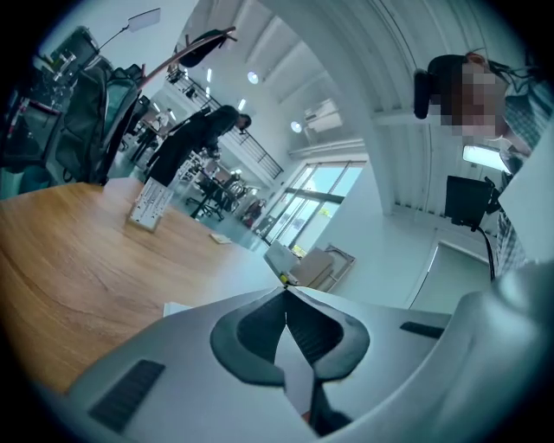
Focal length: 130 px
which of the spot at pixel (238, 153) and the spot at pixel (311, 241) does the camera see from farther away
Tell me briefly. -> The spot at pixel (238, 153) sits farther back.
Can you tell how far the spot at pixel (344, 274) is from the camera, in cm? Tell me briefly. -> The camera is 234 cm from the spot at pixel (344, 274).
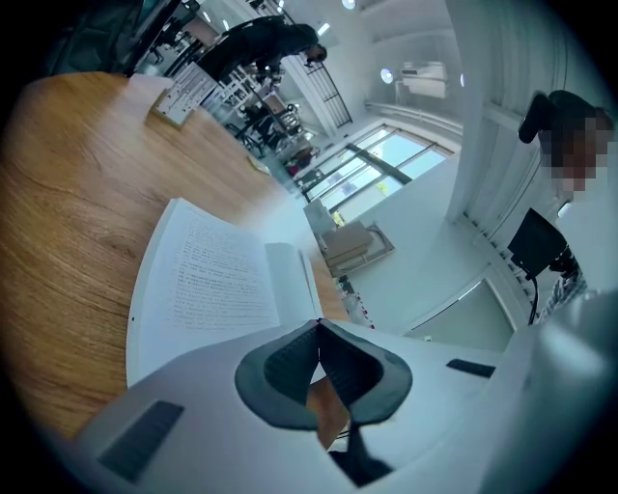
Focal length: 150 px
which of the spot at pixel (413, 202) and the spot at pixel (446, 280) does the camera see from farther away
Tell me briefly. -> The spot at pixel (413, 202) sits farther back.
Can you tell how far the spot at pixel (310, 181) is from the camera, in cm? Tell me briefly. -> The camera is 466 cm from the spot at pixel (310, 181).
